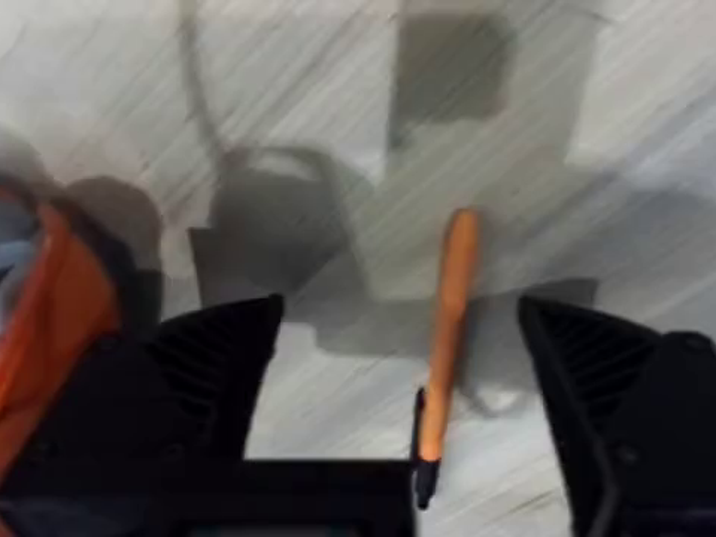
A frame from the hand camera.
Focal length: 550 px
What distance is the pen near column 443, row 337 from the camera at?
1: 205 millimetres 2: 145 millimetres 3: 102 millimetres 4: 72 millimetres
1
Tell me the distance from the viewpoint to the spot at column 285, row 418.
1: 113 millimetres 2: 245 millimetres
2
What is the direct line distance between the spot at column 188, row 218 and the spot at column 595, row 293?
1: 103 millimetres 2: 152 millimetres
2
